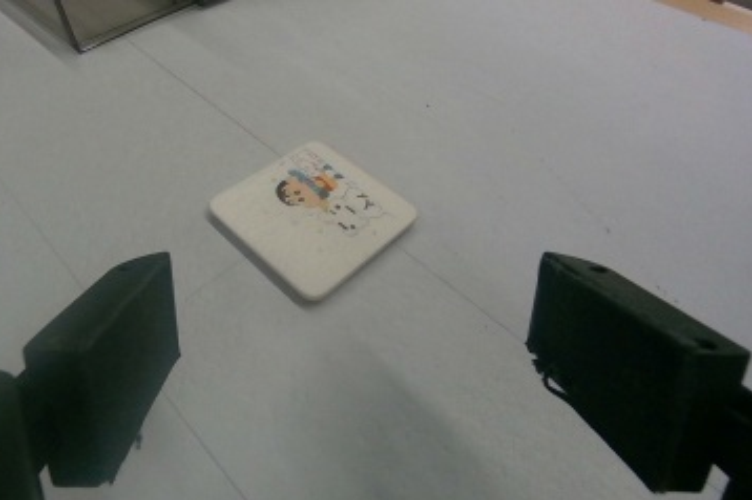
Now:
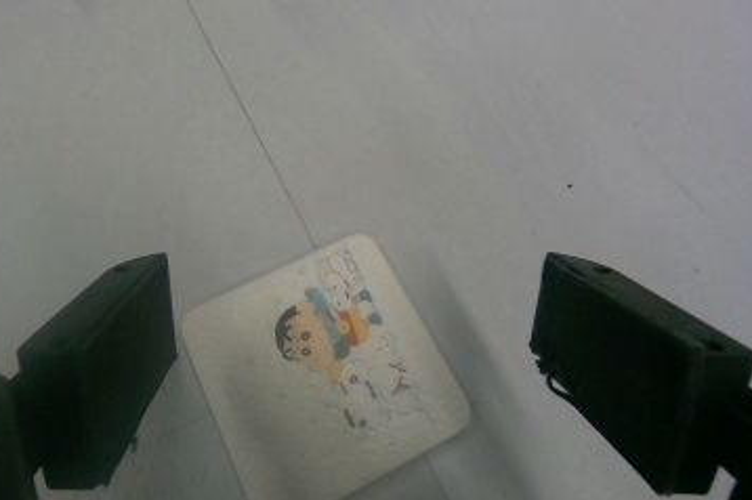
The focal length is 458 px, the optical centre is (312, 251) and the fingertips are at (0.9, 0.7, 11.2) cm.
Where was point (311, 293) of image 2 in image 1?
[293, 172]
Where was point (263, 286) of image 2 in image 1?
[259, 175]
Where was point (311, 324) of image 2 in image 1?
[299, 187]
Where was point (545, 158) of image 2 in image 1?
[408, 96]
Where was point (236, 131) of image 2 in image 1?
[208, 113]
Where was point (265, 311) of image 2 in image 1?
[265, 186]
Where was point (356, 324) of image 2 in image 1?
[327, 181]
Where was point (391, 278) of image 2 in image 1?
[339, 157]
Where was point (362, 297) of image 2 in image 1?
[326, 168]
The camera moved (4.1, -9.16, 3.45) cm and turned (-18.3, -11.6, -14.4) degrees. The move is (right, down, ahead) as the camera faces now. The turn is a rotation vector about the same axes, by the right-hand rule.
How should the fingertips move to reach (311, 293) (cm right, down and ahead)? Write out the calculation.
Match in image 1: (293, 172)
Lens distortion: small
With the camera's turn undone = (293, 172) rotated by (18.3, 11.6, 14.4) degrees = (433, 15)
Shift in y = 15 - 293 = -278 px
Pixels from centre = 15 - 251 = -236 px
Depth = (focal length × move down - pixels from centre × move ahead) / shift = (458 × (-9.16) - (-236) × 3.45) / (-278) = (-4195.28 - (-814.2)) / (-278) = -3381.08 / (-278) = 12.2 cm
Right of the camera = (x - centre x) × depth / focal length = (311 - 312) × 12.2 / 458 = 0.0 cm
Down from the camera = (y - centre y) × depth / focal length = (293 - 251) × 12.2 / 458 = 1.1 cm
From the fingertips = (right, down, depth) - fingertips = (0.0, 1.1, 12.2) - (0.9, 0.7, 11.2) = (-0.9, 0.4, 1.0) cm
Between the fingers? maybe
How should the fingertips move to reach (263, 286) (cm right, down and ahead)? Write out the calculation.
Match in image 1: (259, 175)
Lens distortion: small
With the camera's turn undone = (259, 175) rotated by (18.3, 11.6, 14.4) degrees = (394, 11)
Shift in y = 11 - 286 = -275 px
Pixels from centre = 11 - 251 = -240 px
Depth = (focal length × move down - pixels from centre × move ahead) / shift = (458 × (-9.16) - (-240) × 3.45) / (-275) = (-4195.28 - (-828)) / (-275) = -3367.28 / (-275) = 12.2 cm
Right of the camera = (x - centre x) × depth / focal length = (263 - 312) × 12.2 / 458 = -1.3 cm
Down from the camera = (y - centre y) × depth / focal length = (286 - 251) × 12.2 / 458 = 0.9 cm
From the fingertips = (right, down, depth) - fingertips = (-1.3, 0.9, 12.2) - (0.9, 0.7, 11.2) = (-2.2, 0.2, 1.0) cm
Between the fingers? maybe
